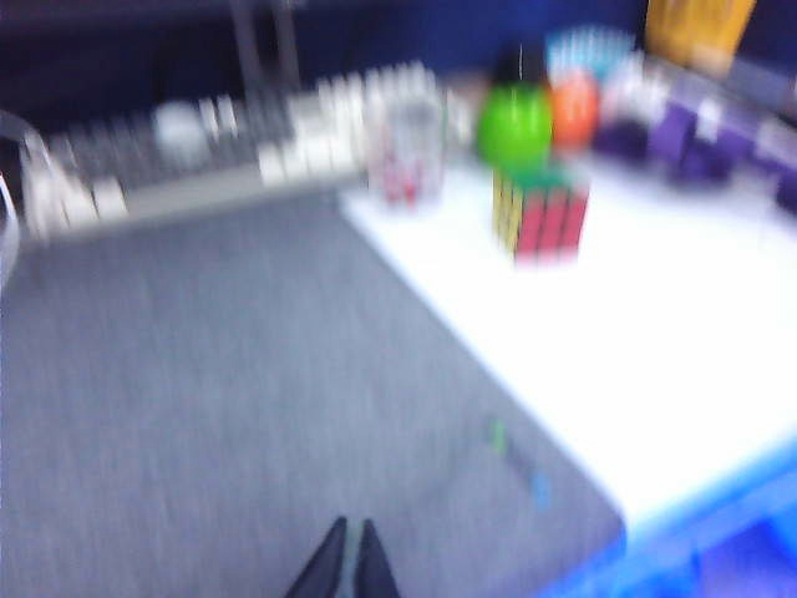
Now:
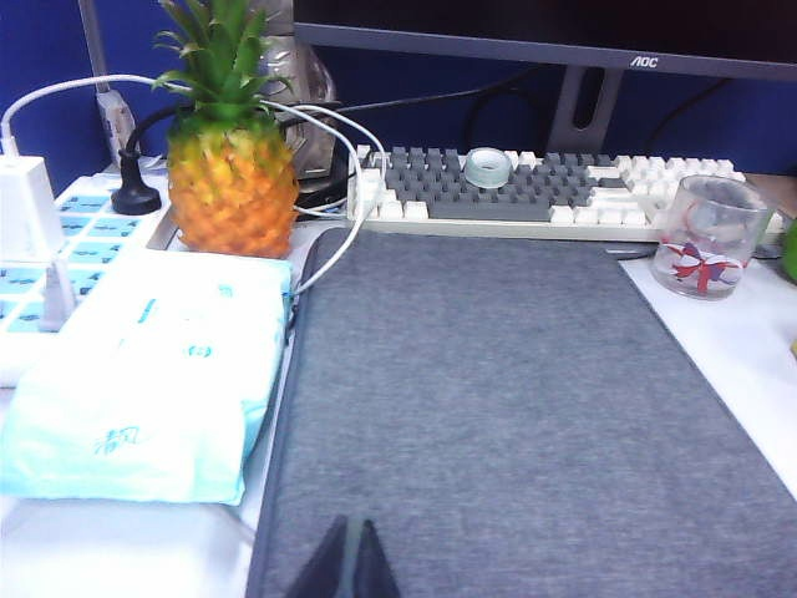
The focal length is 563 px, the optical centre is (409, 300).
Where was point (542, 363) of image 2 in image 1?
[260, 317]
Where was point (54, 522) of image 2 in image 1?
out of view
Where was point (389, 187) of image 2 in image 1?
[74, 189]
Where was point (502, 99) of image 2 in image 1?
[182, 65]
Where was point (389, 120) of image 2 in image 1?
[62, 116]
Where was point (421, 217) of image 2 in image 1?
[118, 210]
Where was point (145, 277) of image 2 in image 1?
out of view
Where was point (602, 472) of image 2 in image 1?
[320, 399]
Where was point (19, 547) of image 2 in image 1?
out of view
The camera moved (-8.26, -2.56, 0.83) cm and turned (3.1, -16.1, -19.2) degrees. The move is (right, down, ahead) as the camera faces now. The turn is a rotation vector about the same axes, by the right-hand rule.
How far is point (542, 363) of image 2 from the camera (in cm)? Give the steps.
Same point in image 1: (260, 317)
Lens distortion: small
With the camera's turn undone = (260, 317) rotated by (-3.1, 16.1, 19.2) degrees = (416, 324)
Disparity in x = 416 - 542 = -126 px
Pixels from centre = 416 - 409 = 7 px
Depth = (focal length * move right - pixels from centre * move ahead) / disparity = (563 * (-8.26) - 7 * 0.83) / (-126) = (-4650.38 - 5.81) / (-126) = -4656.19 / (-126) = 37.0 cm
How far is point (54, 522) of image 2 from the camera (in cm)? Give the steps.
Same point in image 1: out of view, so can't triangulate
Depth ≈ 27.6 cm
